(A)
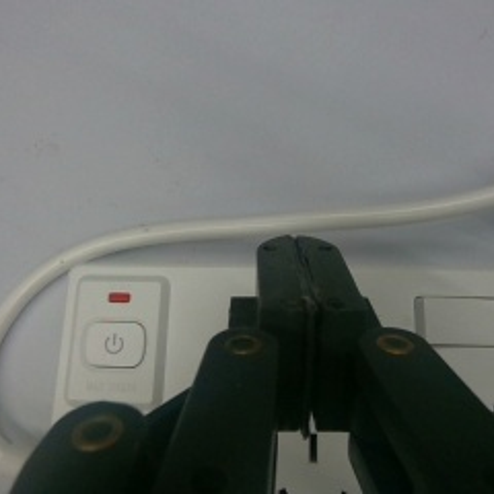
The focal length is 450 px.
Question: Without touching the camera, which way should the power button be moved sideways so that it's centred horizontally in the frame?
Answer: right

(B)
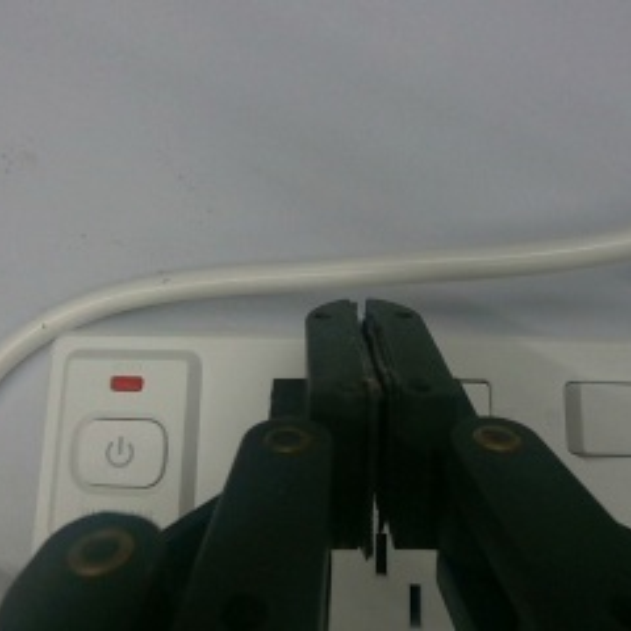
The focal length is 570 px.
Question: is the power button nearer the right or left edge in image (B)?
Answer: left

